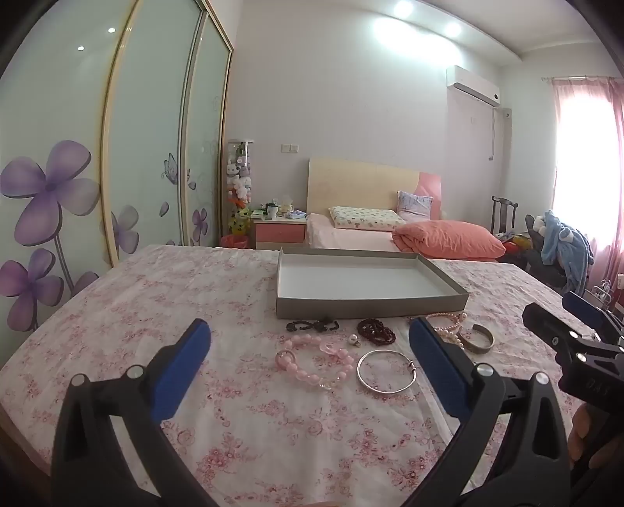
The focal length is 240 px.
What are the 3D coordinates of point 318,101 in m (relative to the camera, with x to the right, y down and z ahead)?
(0.073, -1.518, 2.041)

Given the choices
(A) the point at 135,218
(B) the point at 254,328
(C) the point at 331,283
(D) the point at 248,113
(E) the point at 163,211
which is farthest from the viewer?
(D) the point at 248,113

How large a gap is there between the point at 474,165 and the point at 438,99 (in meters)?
0.95

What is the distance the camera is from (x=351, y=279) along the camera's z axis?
45.1 centimetres

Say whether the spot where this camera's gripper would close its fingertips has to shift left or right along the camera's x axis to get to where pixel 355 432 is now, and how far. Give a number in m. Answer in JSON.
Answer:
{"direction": "right", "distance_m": 0.039}

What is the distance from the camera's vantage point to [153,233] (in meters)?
1.13

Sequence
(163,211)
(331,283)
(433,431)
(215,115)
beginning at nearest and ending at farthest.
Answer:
(433,431) → (331,283) → (163,211) → (215,115)

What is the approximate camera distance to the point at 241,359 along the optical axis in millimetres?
243

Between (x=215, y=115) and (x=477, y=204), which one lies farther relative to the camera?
(x=477, y=204)

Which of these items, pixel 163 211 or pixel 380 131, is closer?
pixel 163 211

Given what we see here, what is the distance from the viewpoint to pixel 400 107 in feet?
6.86

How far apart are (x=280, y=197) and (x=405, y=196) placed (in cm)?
126.4

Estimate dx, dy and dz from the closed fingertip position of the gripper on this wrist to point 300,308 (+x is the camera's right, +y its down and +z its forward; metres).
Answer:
(-0.014, 0.038, 0.188)

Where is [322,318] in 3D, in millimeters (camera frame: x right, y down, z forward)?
(16, 89, 328)

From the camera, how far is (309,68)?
1.90 metres

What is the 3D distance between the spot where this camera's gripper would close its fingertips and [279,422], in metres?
0.12

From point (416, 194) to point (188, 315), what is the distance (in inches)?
99.39

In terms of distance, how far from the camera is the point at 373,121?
213.6 centimetres

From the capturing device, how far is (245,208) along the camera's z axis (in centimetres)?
217.4

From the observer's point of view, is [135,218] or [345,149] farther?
[345,149]

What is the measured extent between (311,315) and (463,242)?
1.32 metres

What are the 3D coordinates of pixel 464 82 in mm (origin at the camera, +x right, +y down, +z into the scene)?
(1797, -2013, 1821)

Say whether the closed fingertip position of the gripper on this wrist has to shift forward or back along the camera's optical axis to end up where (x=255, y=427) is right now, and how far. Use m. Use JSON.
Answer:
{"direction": "forward", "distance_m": 0.035}

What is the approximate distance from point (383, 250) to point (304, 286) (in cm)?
125.3

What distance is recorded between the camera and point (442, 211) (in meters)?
2.44

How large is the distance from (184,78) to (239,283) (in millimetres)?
1567

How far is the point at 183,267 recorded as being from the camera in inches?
17.77
